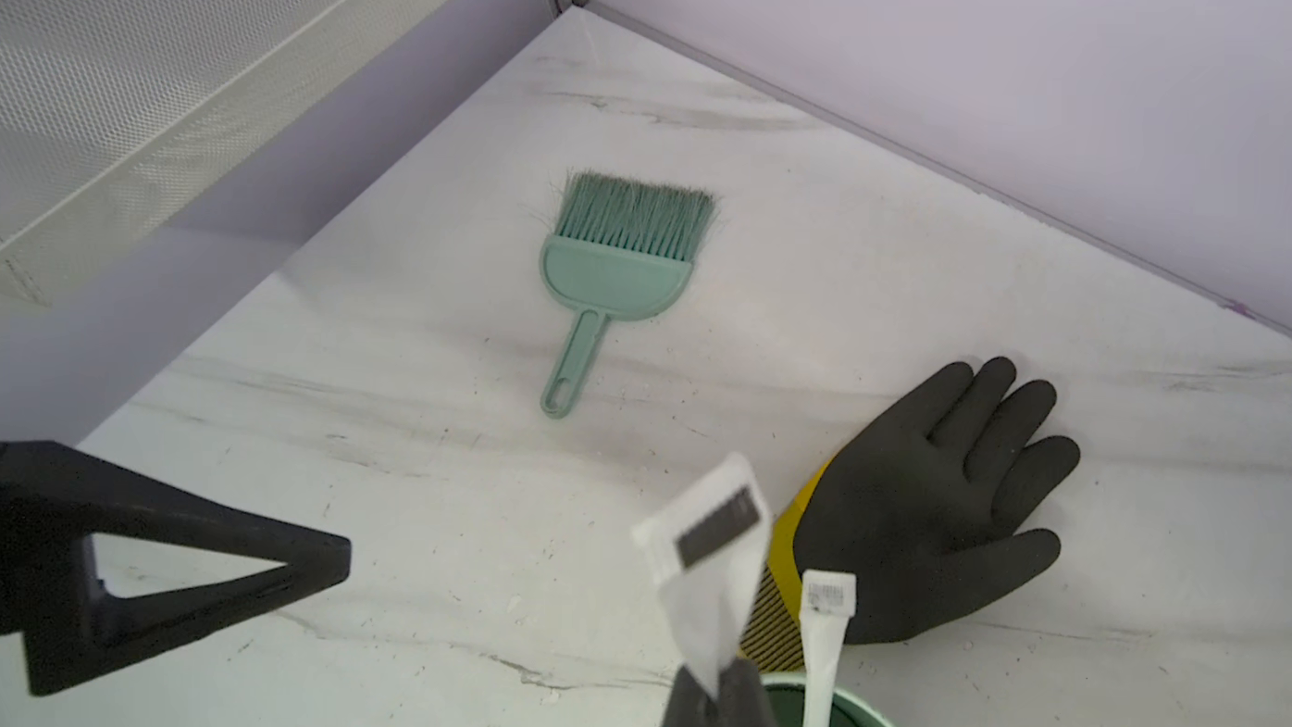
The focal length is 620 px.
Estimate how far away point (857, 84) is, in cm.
51.7
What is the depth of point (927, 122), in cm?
49.6
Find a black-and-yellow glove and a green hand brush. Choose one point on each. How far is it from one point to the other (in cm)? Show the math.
Black-and-yellow glove: pixel (909, 514), depth ~ 35.8 cm
Green hand brush: pixel (625, 241), depth ~ 48.0 cm
Gap in the image plane ~ 24.4 cm
Depth gap = 48.0 - 35.8 = 12.2 cm
Distance = sqrt(gap in the image plane**2 + depth gap**2) = sqrt(24.4**2 + 12.2**2) = 27.3 cm
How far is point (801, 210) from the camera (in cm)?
48.7
